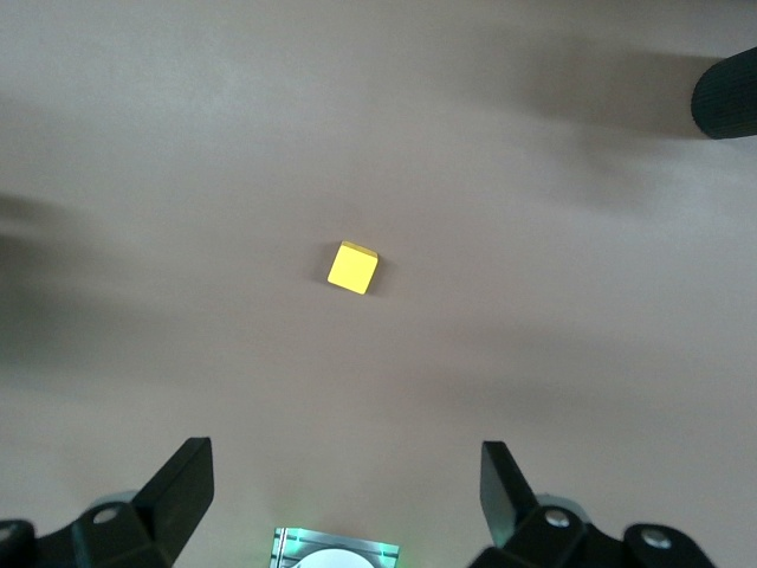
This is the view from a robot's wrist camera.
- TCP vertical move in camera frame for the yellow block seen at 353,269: up
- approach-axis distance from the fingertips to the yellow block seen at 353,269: 41.1 centimeters
